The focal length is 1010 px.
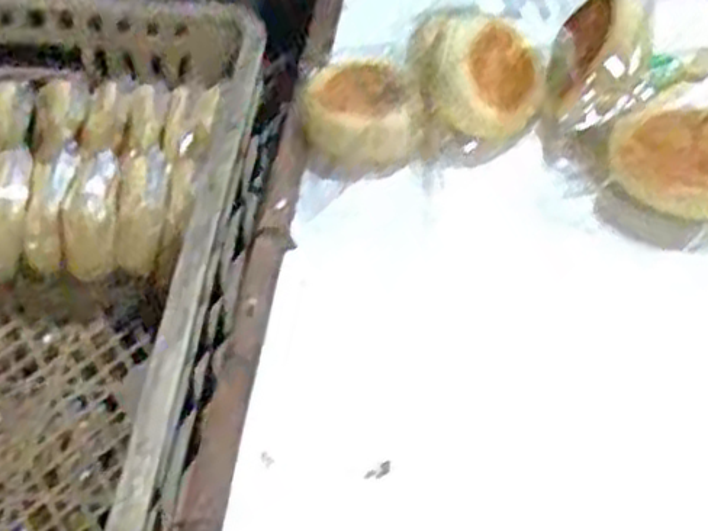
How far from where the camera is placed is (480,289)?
593 mm

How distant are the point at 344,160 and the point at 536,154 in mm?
129

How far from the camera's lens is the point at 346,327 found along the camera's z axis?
0.56m

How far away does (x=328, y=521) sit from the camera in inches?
18.88

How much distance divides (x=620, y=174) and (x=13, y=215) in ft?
1.40

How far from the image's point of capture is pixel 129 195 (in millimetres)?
730

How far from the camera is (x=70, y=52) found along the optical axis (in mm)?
844

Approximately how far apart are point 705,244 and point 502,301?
133 millimetres

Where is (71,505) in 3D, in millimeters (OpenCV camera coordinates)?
(-182, 155, 650)

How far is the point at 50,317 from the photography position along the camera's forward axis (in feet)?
2.48

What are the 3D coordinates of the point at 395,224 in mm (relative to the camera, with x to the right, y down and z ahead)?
(25, -25, 617)

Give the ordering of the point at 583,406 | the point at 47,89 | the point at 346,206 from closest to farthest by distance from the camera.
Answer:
the point at 583,406 < the point at 346,206 < the point at 47,89

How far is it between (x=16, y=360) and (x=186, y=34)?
29.4 cm

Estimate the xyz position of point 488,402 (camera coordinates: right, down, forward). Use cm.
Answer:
(7.3, 7.4, 54.3)

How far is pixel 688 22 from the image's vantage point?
32.21 inches

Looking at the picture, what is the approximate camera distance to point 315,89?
664mm

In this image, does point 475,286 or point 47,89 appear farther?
point 47,89

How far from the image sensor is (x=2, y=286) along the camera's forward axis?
0.74 m

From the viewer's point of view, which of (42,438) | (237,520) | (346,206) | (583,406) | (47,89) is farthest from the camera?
(47,89)

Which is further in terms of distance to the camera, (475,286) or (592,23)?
(592,23)

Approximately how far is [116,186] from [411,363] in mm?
309

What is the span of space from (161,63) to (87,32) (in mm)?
63

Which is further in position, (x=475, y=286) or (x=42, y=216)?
(x=42, y=216)
